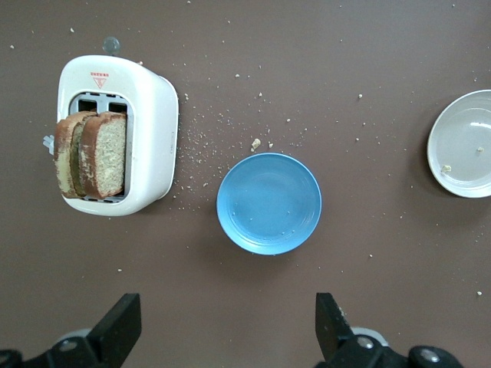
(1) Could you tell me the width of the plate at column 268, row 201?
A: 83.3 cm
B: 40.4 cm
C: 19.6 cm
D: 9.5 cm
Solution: C
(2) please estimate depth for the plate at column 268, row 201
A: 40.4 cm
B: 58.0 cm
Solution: B
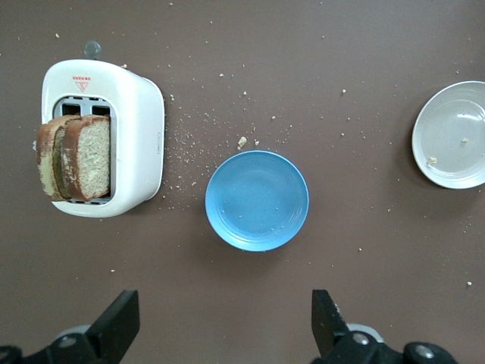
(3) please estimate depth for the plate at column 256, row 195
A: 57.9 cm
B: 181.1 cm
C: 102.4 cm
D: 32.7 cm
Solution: A
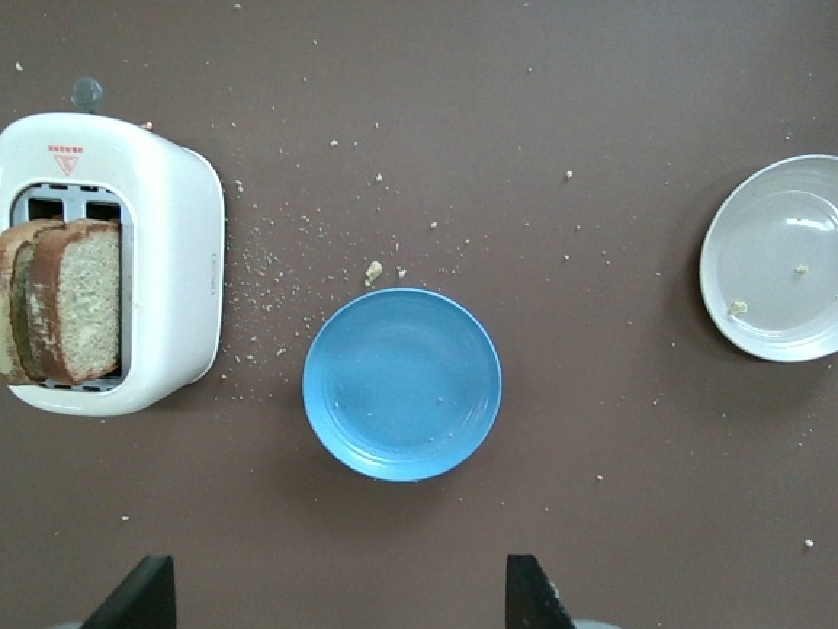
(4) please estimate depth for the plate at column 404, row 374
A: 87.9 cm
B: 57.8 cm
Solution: B
